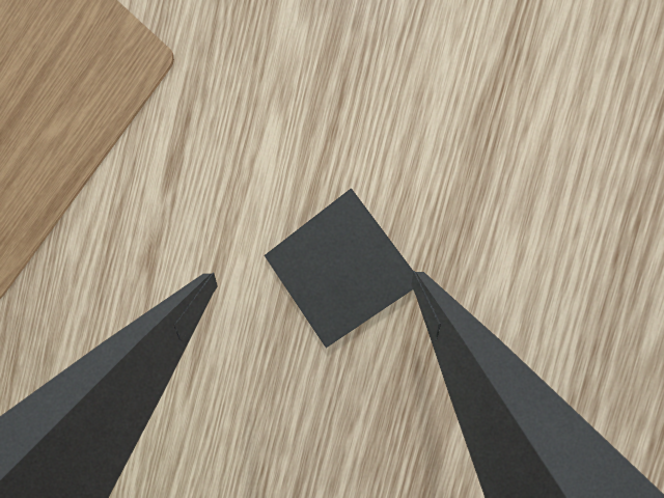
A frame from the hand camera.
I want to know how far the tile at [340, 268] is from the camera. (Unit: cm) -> 16.7 cm
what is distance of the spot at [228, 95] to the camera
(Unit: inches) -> 7.4 in
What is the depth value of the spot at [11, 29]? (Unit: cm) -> 22.6 cm
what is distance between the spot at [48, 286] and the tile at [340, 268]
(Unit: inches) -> 9.7 in
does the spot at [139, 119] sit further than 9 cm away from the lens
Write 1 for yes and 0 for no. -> 1
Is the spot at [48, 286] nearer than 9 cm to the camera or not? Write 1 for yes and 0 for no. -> 0
